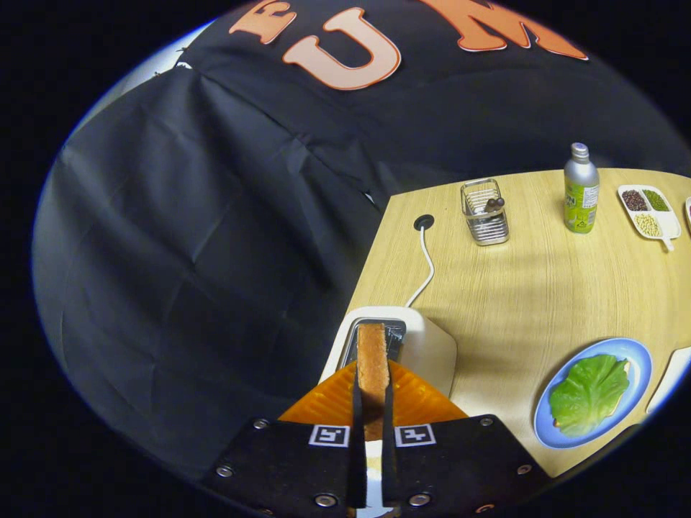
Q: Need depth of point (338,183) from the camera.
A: about 89.2 cm
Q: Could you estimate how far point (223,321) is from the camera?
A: about 67.5 cm
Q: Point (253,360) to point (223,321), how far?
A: about 18.3 cm
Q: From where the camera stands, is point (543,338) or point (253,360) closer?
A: point (543,338)
